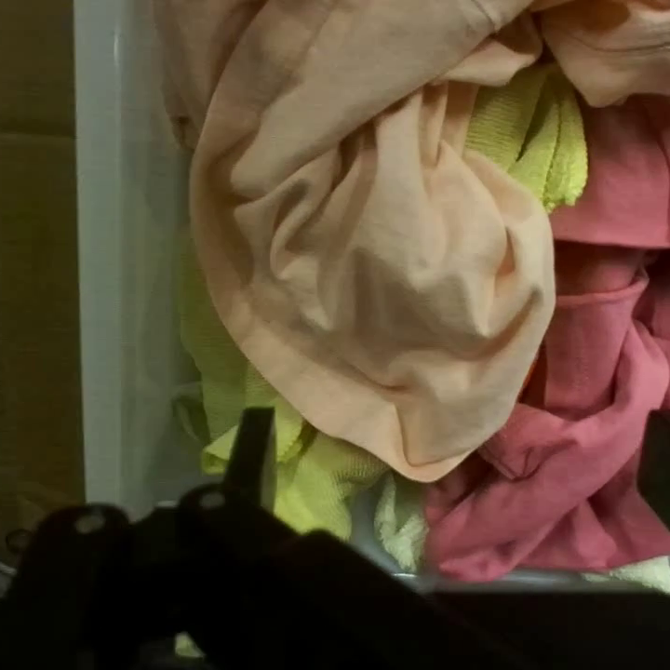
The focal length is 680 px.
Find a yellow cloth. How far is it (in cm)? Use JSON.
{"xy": [526, 131], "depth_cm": 24.6}
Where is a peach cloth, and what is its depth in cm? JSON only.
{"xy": [372, 238], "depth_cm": 22.6}
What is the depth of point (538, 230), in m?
0.22
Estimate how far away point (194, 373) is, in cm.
34.1
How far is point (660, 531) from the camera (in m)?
0.28
